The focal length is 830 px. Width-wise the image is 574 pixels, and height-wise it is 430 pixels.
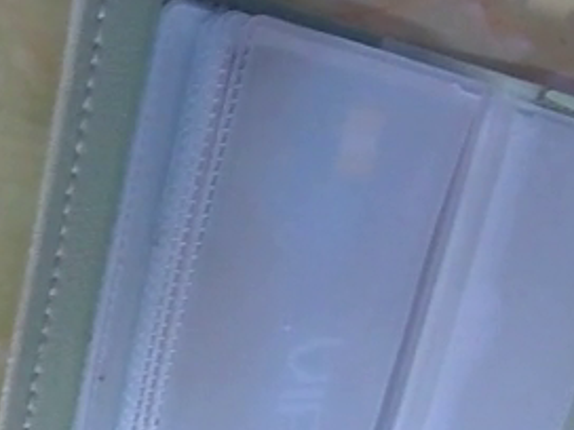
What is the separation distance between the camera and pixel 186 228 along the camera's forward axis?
12.2 centimetres

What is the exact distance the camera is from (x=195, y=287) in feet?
0.41

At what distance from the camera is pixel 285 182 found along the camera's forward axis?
13.2 centimetres

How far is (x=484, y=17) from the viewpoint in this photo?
0.17 metres

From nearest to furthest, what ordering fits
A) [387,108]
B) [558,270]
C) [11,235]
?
1. [11,235]
2. [387,108]
3. [558,270]

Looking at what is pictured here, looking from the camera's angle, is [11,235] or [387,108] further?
[387,108]

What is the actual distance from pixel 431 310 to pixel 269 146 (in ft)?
0.18

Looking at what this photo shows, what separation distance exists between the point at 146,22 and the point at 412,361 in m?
0.09

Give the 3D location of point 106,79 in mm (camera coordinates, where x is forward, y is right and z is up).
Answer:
(112, -25, 19)

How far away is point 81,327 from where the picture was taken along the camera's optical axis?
0.12 meters

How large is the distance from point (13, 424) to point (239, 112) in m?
0.06

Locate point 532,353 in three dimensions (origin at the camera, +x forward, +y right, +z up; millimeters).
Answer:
(192, 54, -31)

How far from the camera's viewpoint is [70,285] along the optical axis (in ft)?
0.38

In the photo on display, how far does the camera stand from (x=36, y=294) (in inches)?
4.65

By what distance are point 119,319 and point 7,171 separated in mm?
27

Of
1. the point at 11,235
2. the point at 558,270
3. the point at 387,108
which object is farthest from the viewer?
the point at 558,270

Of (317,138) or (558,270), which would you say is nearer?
(317,138)

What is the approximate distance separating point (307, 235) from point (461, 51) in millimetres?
53

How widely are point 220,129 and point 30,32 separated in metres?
0.03

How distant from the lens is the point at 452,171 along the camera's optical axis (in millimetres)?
157

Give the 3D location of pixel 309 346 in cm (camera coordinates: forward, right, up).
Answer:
(14.4, 0.4, -2.3)

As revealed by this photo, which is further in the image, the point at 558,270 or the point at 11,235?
the point at 558,270

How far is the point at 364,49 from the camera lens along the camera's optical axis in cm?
13.5
